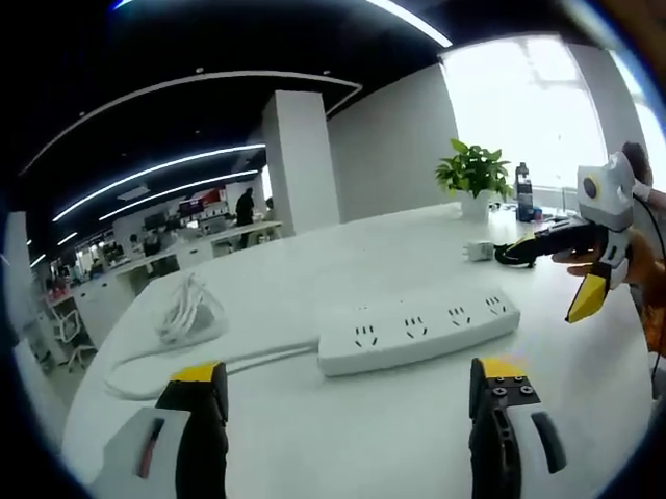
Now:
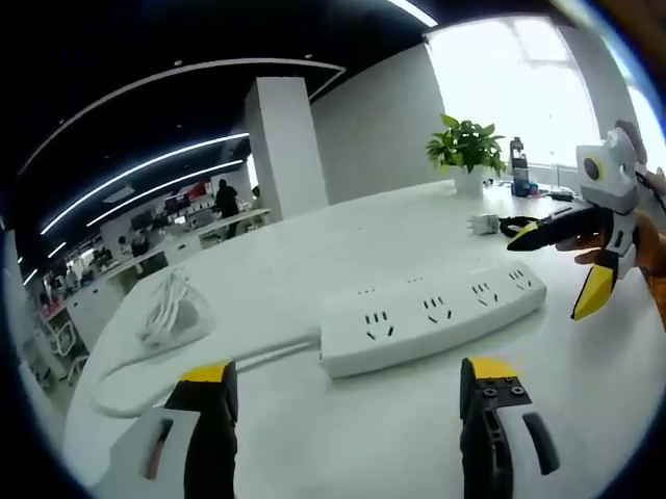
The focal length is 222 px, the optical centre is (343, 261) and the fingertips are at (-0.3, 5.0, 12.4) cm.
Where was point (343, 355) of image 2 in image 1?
[335, 357]
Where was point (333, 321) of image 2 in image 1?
[330, 331]
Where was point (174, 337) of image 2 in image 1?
[189, 335]
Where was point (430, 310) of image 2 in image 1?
[409, 327]
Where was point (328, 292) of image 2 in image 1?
[330, 307]
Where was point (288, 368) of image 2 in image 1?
[289, 368]
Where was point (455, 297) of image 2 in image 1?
[432, 318]
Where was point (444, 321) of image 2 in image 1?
[421, 337]
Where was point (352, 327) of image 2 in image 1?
[344, 336]
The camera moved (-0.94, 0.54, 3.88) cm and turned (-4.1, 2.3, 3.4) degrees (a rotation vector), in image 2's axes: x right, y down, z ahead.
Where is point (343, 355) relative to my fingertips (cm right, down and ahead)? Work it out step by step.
Same point in image 1: (335, 357)
Lens distortion: too large to triangulate
Depth ≈ 13.6 cm
Right of the camera ≈ 0.0 cm
Down from the camera ≈ 6.1 cm
From the fingertips = (right, down, depth) - fingertips = (0.0, 6.1, 13.6) - (-0.3, 5.0, 12.4) = (0.3, 1.1, 1.2) cm
Would the fingertips close on that exact spot? maybe
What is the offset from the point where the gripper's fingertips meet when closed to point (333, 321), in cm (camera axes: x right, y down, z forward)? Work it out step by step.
Same point in image 1: (330, 331)
Lens distortion: small
Without the rotation = (330, 331) rotated by (4.1, -2.3, -3.4) degrees = (325, 315)
Shift in x = 325 - 333 = -8 px, too small to triangulate
Depth ≈ 16.0 cm
Right of the camera = (x - centre x) * depth / focal length = (333 - 343) * 16.0 / 222 = -0.7 cm
Down from the camera = (y - centre y) * depth / focal length = (321 - 261) * 16.0 / 222 = 4.3 cm
From the fingertips = (right, down, depth) - fingertips = (-0.7, 4.3, 16.0) - (-0.3, 5.0, 12.4) = (-0.4, -0.7, 3.6) cm
Would the fingertips close on that exact spot? no
